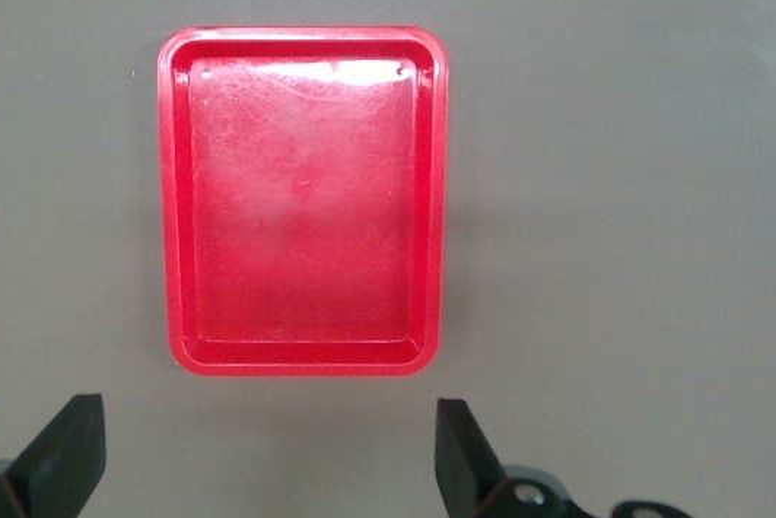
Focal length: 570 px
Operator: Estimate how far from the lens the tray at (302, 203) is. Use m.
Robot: 0.559 m
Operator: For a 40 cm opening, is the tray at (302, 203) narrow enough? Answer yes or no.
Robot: Yes
